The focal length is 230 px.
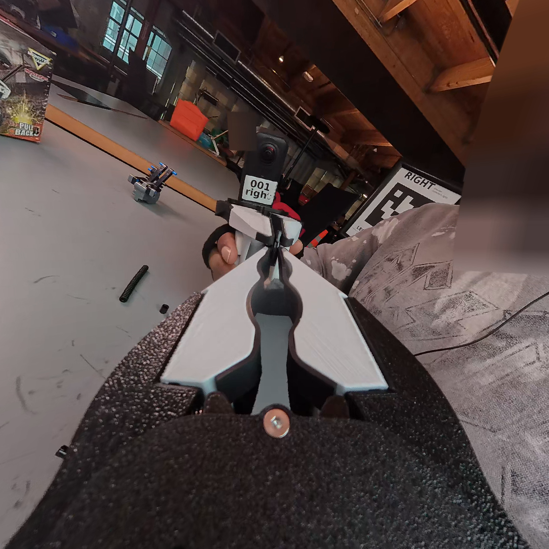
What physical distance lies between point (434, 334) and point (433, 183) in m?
0.630

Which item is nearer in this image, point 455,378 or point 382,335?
point 382,335

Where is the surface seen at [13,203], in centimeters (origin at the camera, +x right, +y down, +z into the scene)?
(-29.2, -7.9, 25.8)

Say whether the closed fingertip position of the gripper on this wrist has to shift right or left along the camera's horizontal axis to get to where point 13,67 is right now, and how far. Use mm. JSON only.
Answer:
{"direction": "left", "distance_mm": 361}

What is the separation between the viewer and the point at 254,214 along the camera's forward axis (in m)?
0.176

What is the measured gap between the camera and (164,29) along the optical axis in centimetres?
408.1

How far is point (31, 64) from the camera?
0.333m

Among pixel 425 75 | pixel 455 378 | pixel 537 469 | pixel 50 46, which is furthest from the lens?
pixel 425 75

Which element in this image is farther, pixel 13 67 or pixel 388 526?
pixel 13 67

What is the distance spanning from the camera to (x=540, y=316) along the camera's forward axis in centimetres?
18.8

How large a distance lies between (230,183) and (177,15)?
5.409 metres

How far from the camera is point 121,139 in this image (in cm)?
61.8

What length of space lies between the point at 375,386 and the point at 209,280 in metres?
0.326

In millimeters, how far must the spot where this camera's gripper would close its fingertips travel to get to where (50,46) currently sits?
3844

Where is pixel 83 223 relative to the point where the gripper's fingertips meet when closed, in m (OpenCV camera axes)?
(-0.248, -0.051, 0.146)

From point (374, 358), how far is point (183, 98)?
20.154 ft

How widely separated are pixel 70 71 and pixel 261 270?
4209 millimetres

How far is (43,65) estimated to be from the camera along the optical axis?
346 millimetres

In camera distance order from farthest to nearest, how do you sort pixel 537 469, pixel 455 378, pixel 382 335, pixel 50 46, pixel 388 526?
1. pixel 50 46
2. pixel 455 378
3. pixel 537 469
4. pixel 382 335
5. pixel 388 526

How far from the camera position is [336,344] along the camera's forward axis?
75mm

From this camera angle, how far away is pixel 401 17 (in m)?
3.015

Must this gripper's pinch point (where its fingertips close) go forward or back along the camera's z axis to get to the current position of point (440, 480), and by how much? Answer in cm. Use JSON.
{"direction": "back", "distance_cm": 10.9}

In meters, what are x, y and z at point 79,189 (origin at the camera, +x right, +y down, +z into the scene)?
(-0.304, -0.132, 0.359)

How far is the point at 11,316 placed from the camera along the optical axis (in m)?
0.168

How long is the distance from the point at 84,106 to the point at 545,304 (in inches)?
41.09

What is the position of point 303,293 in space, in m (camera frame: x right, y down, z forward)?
(0.012, 0.008, 0.097)
